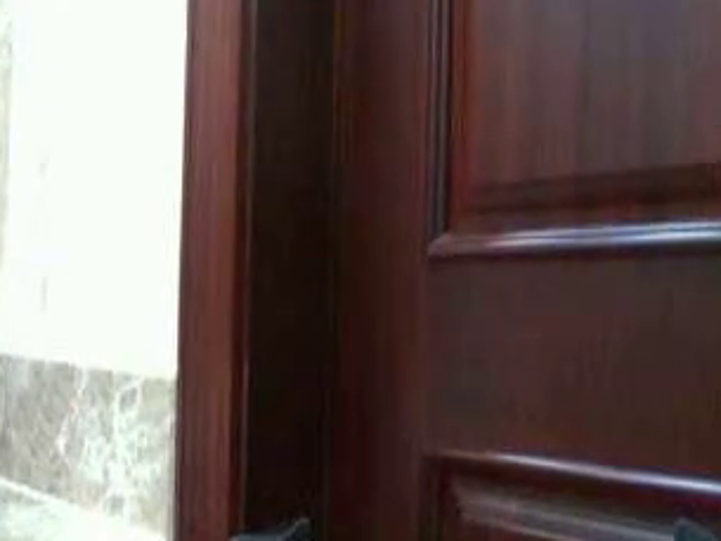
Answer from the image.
Depth ordering question: the surface at (521, 69) in front of the surface at (696, 313) relative to the camera? Reply YES or NO. Answer: NO.
Where along the depth axis is the surface at (471, 10), counting from the camera (centimeters)? Roughly is fine. Answer: Looking through the camera, the surface at (471, 10) is about 67 centimetres away.
Checking: how far is the surface at (81, 537) from my camera right now (centimeters)? Roughly is fine. Answer: From the look of it, the surface at (81, 537) is 74 centimetres from the camera.
Give me the depth of the surface at (620, 315). Report lengths in centimeters. Roughly is fine. Answer: Relative to the camera, the surface at (620, 315) sits at a depth of 56 centimetres.
How far is the surface at (696, 313) to the surface at (471, 10) (centimeters)? Roughly is fine. Answer: The segment joining the surface at (696, 313) and the surface at (471, 10) has a length of 28 centimetres.
Estimate depth: the surface at (445, 138). Report lengths in centimeters. Roughly is fine. Answer: From the look of it, the surface at (445, 138) is 68 centimetres from the camera.
Give me the range from the camera to the surface at (244, 57). Report lengths in centimeters. Roughly is fine. Answer: In this image, the depth of the surface at (244, 57) is roughly 70 centimetres.
